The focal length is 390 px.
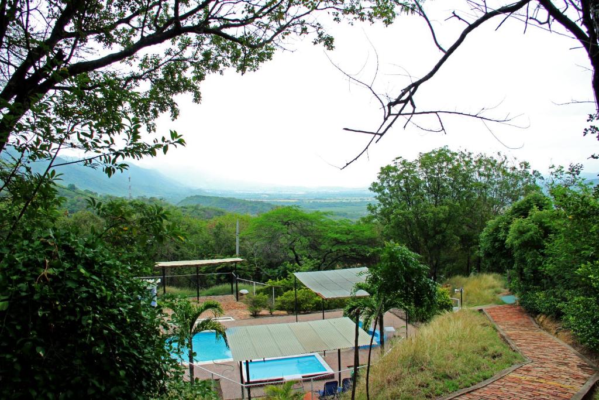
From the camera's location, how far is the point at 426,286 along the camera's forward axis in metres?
6.91

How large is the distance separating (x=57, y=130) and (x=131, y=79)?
4606 mm

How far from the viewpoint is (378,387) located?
6.21m

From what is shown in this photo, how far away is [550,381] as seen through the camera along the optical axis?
6105 mm

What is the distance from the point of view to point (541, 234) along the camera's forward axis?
35.6 ft

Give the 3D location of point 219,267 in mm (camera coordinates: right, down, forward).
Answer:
(-4809, 4057, 23406)

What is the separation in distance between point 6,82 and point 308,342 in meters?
6.70

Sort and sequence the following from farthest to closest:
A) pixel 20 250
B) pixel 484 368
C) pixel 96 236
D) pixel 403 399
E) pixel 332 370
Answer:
1. pixel 332 370
2. pixel 484 368
3. pixel 403 399
4. pixel 96 236
5. pixel 20 250

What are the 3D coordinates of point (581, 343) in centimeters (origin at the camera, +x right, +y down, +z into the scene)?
(560, 284, 776)

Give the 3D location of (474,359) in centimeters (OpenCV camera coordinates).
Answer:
(317, 289, 709)

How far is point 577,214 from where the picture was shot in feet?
25.7

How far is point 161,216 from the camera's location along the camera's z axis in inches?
99.0

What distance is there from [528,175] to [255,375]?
66.1 ft

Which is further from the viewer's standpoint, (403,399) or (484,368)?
(484,368)

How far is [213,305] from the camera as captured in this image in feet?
26.0

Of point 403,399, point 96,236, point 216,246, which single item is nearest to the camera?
point 96,236

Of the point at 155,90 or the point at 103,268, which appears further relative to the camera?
the point at 155,90

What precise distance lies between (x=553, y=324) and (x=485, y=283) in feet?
21.0

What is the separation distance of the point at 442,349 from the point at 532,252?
530 centimetres

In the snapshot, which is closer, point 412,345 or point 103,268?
point 103,268

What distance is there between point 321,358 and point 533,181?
61.9 feet

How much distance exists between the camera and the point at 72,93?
282 centimetres

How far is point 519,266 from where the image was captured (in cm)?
1162
